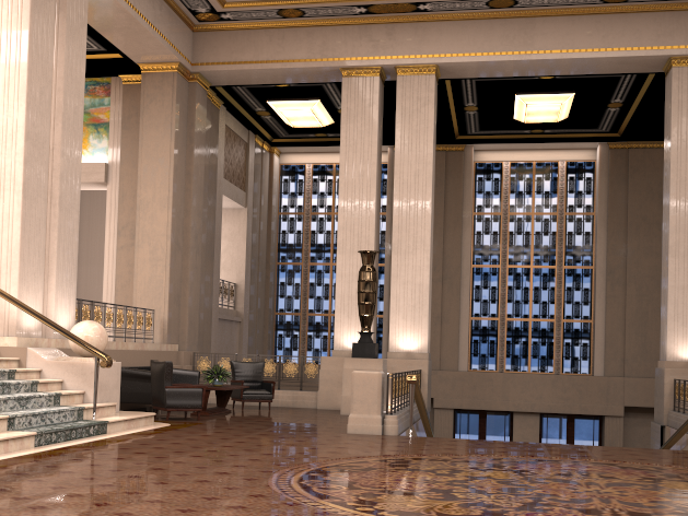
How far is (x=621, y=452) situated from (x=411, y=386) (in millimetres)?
2624

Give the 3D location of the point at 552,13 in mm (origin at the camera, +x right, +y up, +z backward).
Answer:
(3665, 4294, -17635)

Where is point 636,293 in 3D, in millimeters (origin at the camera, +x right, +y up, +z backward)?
(6952, -873, -23575)

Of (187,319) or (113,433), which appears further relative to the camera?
(187,319)

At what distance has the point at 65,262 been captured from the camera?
13327 mm

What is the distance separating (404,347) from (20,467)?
10.6 metres

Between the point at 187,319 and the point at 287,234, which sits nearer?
the point at 187,319

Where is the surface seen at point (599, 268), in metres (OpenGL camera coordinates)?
(6.17, -0.28, -23.85)

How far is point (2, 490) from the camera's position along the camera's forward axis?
252 inches

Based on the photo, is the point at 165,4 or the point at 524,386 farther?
the point at 524,386

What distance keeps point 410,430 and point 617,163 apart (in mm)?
13839

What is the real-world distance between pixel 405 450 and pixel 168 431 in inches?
121

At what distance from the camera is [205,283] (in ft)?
65.2

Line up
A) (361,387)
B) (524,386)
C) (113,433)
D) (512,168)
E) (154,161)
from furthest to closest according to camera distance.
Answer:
(512,168) → (524,386) → (154,161) → (361,387) → (113,433)

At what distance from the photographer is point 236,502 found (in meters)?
6.32

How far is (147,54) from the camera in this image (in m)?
17.6

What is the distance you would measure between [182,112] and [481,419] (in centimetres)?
1090

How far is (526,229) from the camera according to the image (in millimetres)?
24789

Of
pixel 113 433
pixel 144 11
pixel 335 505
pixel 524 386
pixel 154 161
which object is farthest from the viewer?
pixel 524 386

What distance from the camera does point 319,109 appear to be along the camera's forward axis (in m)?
21.6

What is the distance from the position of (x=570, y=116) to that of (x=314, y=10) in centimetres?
730

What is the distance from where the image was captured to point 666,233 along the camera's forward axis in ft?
57.0

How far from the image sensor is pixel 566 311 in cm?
2443
